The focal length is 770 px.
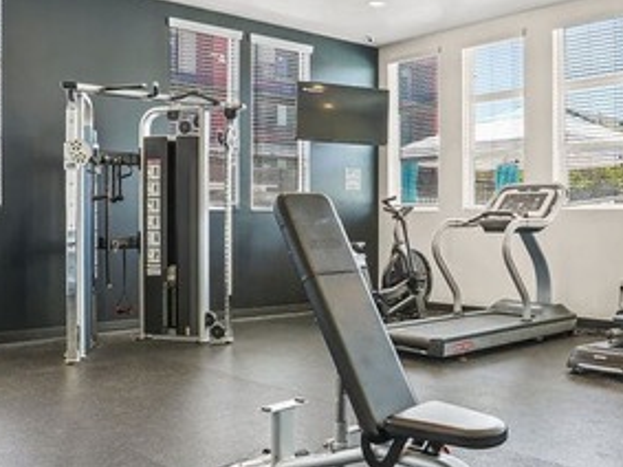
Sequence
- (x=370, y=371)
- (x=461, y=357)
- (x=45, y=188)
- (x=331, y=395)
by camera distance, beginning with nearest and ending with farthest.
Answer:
1. (x=370, y=371)
2. (x=331, y=395)
3. (x=461, y=357)
4. (x=45, y=188)

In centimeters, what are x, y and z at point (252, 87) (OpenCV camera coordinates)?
(-62, -157, 852)

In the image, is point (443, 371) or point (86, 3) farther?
point (86, 3)

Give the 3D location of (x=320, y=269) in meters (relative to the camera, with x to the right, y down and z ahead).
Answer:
(0.03, 0.12, 2.50)

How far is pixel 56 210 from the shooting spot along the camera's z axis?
23.2 feet

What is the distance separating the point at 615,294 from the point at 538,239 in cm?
99

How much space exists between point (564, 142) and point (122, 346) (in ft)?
15.3

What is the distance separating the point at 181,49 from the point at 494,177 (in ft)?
11.6

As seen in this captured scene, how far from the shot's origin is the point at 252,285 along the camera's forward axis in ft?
27.7

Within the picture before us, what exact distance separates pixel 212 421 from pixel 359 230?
5.46 metres

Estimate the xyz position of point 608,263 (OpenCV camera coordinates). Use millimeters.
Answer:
(2845, 286, 7134)

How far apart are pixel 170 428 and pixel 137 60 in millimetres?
4610

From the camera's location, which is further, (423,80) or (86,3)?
(423,80)

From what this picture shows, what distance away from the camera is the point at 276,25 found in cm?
866

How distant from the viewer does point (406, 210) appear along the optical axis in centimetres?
788

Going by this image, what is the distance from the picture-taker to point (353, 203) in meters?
9.32

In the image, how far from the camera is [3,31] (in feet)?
22.5

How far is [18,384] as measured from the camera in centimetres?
516

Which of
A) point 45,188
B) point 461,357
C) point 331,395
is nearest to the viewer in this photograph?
point 331,395

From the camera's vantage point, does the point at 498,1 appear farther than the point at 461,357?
Yes

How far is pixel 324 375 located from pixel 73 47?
3971mm

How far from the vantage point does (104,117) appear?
748cm

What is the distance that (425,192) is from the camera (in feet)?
29.8
